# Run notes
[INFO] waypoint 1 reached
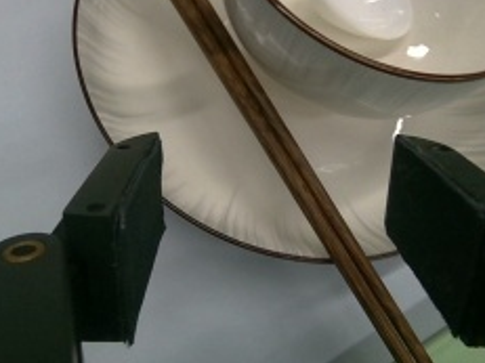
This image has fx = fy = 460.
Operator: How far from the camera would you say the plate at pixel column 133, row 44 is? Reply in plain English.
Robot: Depth: 18.8 centimetres.
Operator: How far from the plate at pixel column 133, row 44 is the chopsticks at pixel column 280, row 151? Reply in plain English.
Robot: Straight line: 8.2 centimetres.
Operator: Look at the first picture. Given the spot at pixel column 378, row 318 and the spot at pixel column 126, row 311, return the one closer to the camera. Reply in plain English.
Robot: It's the spot at pixel column 126, row 311.
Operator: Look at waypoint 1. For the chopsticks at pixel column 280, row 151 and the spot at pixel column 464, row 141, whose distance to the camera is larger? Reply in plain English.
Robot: My answer is the spot at pixel column 464, row 141.
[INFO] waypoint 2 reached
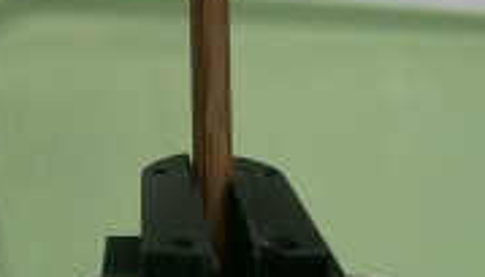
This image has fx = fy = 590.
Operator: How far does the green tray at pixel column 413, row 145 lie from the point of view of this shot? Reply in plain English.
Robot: The depth is 26.7 centimetres.
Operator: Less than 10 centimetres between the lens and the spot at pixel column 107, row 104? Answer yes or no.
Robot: No
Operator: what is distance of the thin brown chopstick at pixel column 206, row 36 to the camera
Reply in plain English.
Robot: Looks like 10.9 centimetres.
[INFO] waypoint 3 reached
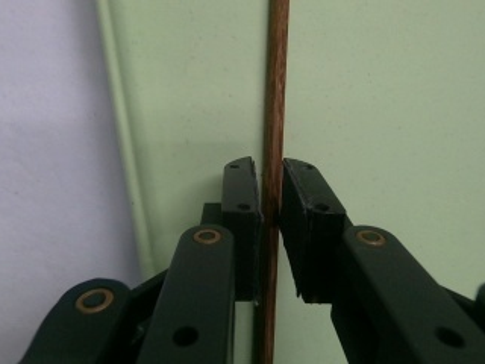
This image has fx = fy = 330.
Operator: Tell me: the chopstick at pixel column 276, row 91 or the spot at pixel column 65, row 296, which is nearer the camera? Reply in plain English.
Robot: It looks like the spot at pixel column 65, row 296 is nearer.
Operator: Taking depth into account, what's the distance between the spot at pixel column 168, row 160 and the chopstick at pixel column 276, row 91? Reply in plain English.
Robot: 4.6 centimetres
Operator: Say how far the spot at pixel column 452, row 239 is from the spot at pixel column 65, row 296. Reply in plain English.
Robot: Somewhere around 15.4 centimetres.
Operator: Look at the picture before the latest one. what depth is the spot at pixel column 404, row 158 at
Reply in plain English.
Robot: 26.1 centimetres from the camera.
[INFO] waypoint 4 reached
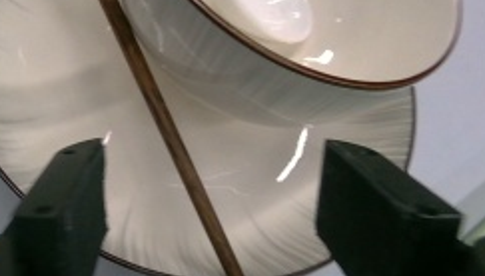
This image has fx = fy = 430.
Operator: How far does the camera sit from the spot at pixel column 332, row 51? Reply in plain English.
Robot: Close to 18.3 centimetres.
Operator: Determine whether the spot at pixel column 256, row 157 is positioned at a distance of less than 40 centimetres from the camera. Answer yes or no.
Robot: Yes
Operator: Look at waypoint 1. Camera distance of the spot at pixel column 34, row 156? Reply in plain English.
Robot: That's 17.9 centimetres.
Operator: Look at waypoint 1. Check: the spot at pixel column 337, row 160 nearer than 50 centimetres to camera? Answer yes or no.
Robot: Yes
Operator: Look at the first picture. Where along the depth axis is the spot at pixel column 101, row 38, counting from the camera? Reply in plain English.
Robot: Its depth is about 17.6 centimetres.
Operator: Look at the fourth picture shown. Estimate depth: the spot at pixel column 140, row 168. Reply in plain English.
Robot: Looks like 15.7 centimetres.
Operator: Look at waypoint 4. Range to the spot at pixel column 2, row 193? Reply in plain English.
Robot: Roughly 13.9 centimetres from the viewpoint.
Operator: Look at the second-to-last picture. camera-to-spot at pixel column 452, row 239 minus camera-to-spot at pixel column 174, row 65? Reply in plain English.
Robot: It's 4.1 centimetres deeper.
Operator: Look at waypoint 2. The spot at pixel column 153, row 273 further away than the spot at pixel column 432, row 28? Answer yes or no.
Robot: No
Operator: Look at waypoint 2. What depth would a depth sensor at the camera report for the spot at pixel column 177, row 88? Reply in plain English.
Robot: Approximately 19.9 centimetres.
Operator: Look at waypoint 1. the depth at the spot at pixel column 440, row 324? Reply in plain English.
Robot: I'd estimate 18.4 centimetres.
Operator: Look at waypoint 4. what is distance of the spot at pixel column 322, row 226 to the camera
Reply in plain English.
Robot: It's roughly 10.6 centimetres from the lens.
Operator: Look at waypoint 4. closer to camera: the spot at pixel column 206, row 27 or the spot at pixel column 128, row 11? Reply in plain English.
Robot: The spot at pixel column 206, row 27, I think.
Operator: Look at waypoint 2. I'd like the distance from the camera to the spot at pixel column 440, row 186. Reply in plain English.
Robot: 26.9 centimetres, roughly.
